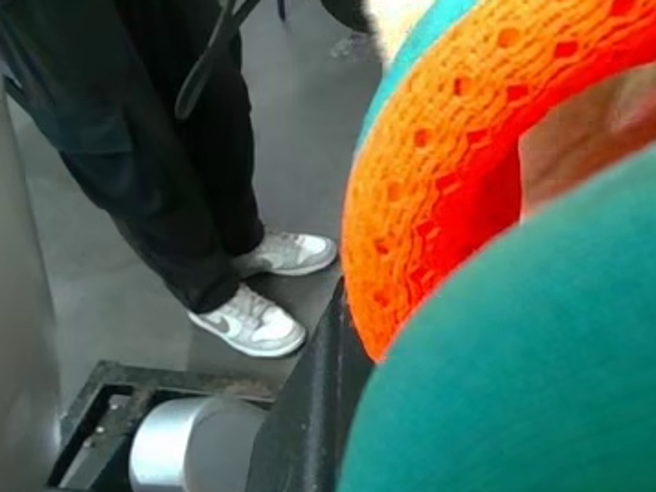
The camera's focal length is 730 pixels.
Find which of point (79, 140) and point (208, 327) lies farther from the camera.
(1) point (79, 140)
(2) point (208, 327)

2

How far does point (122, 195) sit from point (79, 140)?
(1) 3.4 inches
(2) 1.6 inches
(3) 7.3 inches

1

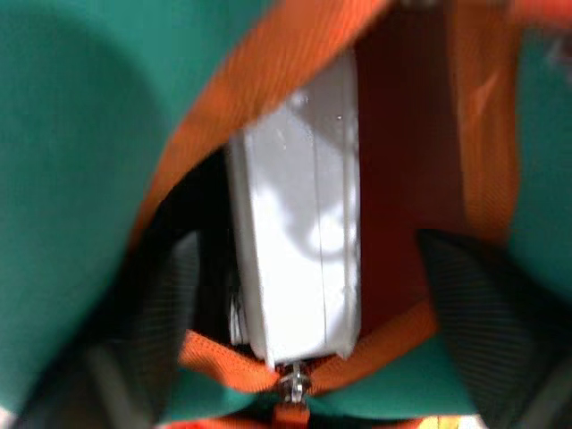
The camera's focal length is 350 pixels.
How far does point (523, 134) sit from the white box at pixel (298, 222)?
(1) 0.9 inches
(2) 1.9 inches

2

